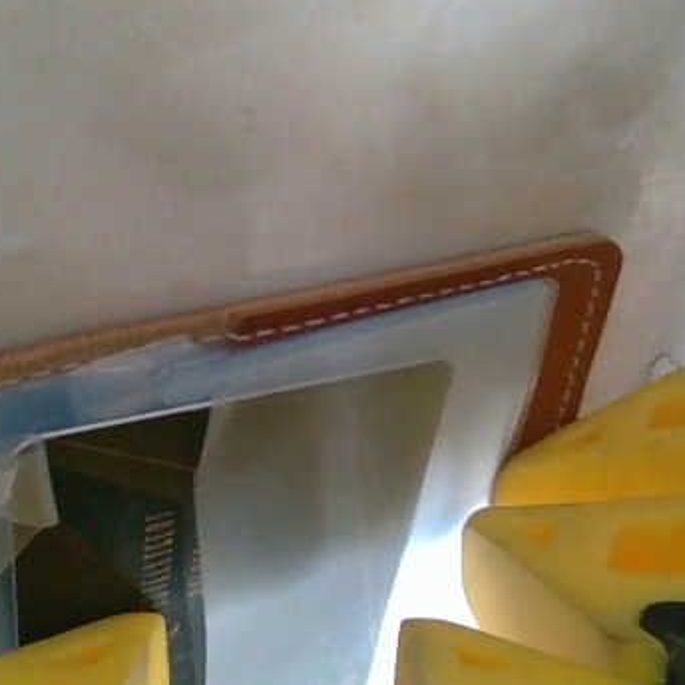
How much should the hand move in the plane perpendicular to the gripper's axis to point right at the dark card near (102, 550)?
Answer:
20 millimetres left and 14 millimetres up
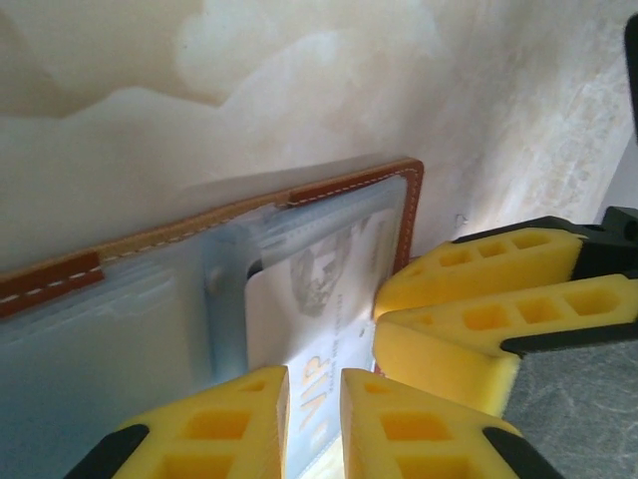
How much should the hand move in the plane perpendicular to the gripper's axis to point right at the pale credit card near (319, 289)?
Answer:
1 millimetre right and 19 millimetres up
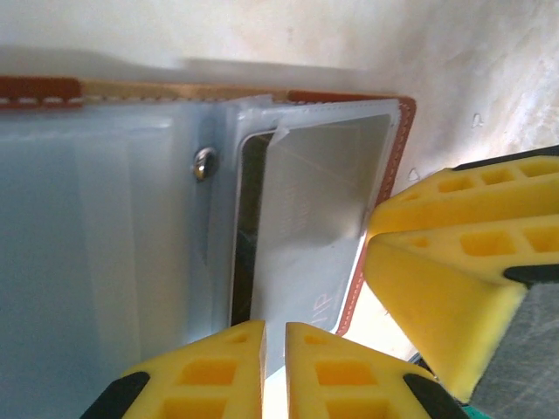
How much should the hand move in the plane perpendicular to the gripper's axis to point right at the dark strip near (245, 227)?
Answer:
7 millimetres left and 34 millimetres up
